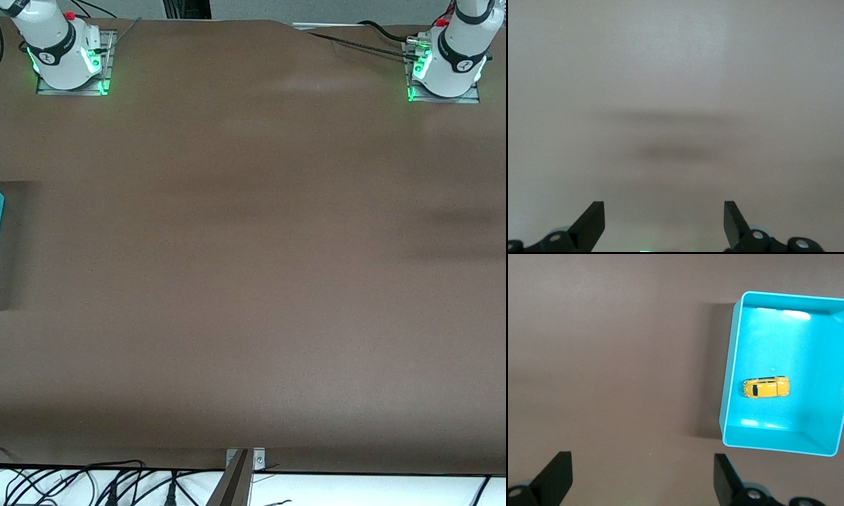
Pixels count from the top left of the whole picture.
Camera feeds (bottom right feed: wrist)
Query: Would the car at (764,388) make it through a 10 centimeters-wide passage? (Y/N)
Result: Y
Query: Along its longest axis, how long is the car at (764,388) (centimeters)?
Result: 10.0 centimeters
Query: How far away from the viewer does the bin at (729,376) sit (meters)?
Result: 0.526 meters
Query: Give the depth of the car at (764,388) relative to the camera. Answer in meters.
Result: 0.548 meters
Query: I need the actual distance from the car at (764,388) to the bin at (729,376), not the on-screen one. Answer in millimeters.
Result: 94 millimeters
